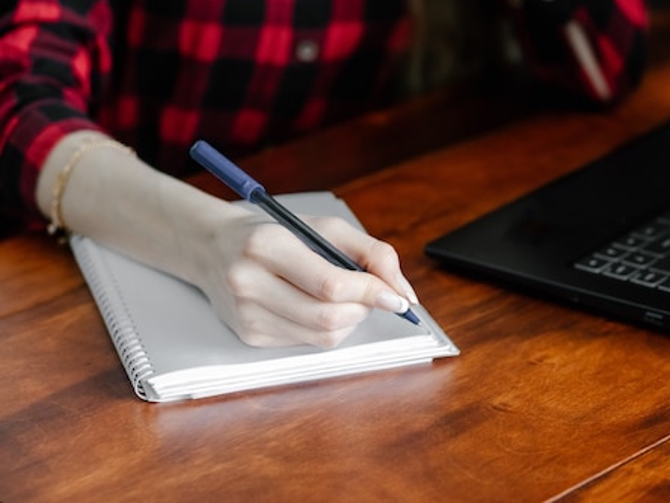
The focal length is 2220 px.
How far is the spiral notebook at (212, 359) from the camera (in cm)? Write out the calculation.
Opposite edges: (71, 238), (457, 352)
Real size ≈ 20.4 cm
Size in pixels = √((457 - 71)² + (352 - 238)²) = 402 px
Distance = focal length · real size / size in pixels = 2220 · 20.4 / 402 = 112.7 cm
